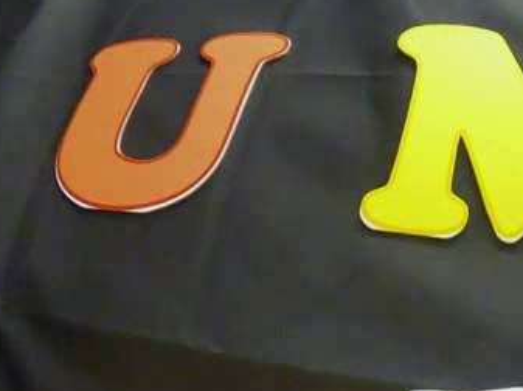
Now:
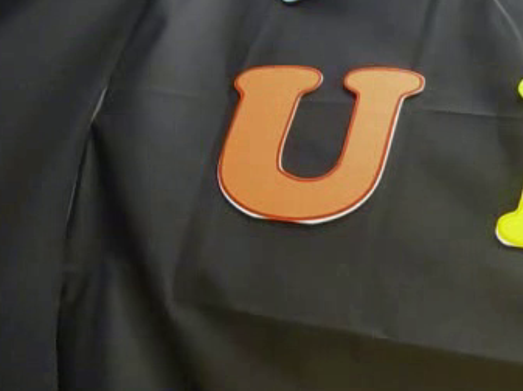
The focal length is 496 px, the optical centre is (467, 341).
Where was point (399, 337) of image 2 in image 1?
[237, 350]
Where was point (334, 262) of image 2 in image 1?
[167, 259]
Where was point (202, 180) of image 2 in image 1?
[40, 169]
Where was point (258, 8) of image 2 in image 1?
out of view
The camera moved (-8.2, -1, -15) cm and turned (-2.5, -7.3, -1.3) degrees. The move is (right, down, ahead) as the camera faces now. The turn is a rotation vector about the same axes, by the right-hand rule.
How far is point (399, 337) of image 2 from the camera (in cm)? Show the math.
Match in image 1: (237, 350)
Lens distortion: too large to triangulate
Estimated depth: about 63.9 cm
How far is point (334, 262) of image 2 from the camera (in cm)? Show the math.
Match in image 1: (167, 259)
Lens distortion: too large to triangulate
Estimated depth: about 63.4 cm
